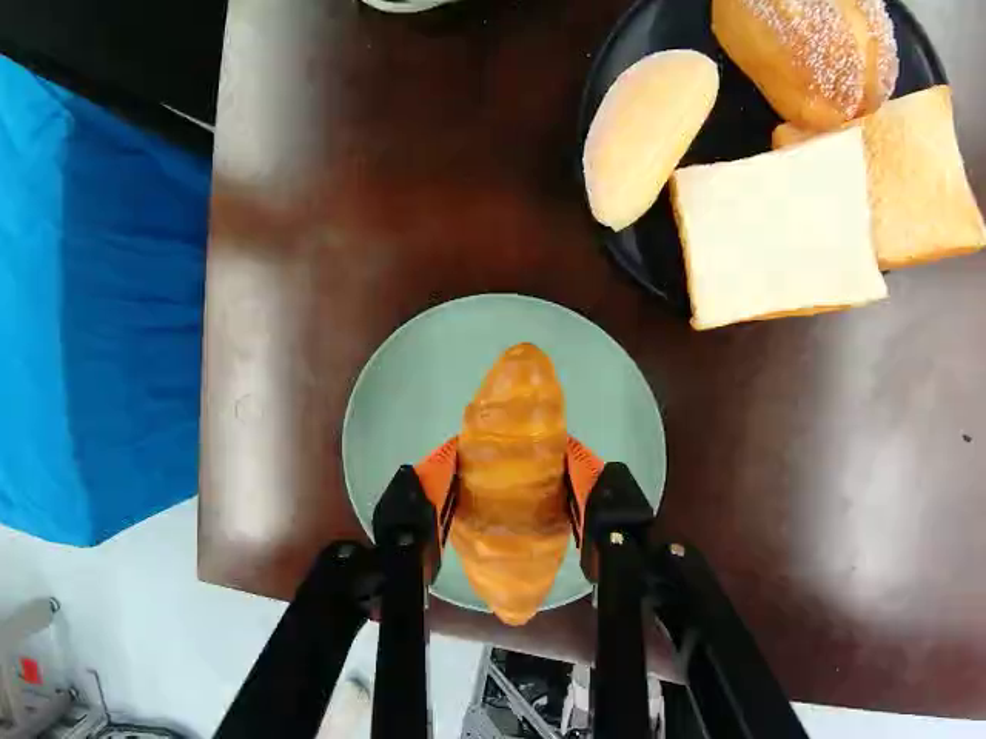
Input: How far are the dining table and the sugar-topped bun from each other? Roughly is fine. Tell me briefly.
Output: Somewhere around 42 cm.
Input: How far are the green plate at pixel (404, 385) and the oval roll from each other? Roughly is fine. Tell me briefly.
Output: Somewhere around 25 cm.
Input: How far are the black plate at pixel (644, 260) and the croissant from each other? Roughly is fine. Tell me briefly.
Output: Somewhere around 18 cm.
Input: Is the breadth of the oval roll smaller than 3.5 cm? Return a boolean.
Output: False
